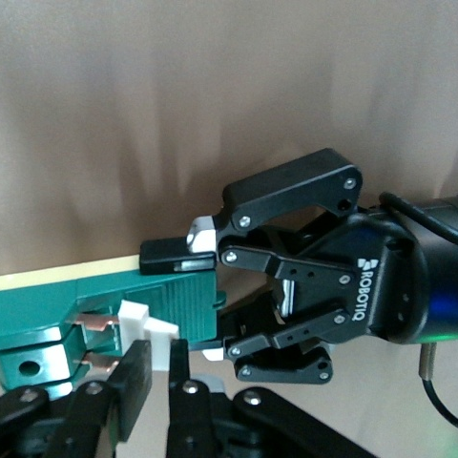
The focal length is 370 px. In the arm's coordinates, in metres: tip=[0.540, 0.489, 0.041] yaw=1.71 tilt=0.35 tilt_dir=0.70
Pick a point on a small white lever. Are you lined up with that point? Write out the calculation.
Small white lever: at (146, 323)
Spot straight below the gripper: (155, 364)
Offset right in the picture ≈ -0.003 m
Offset up in the picture ≈ 0.023 m
Picture right, in the arm's axes = (cos(yaw), sin(yaw)) = (cos(1.71), sin(1.71)) = (-0.139, 0.990)
Picture up, in the arm's axes = (-sin(yaw), cos(yaw)) = (-0.990, -0.139)
Move = offset right * picture right + offset up * picture up = -0.003 * (-0.139, 0.990) + 0.023 * (-0.990, -0.139) = (-0.022, -0.006) m
Goal = tip + move = (0.540, 0.489) + (-0.022, -0.006) = (0.518, 0.483) m
Distance to move = sqrt((-0.022)^2 + (-0.006)^2) = 0.023 m
Lined up (within 0.02 m)? 0.023 >= 0.02, so no
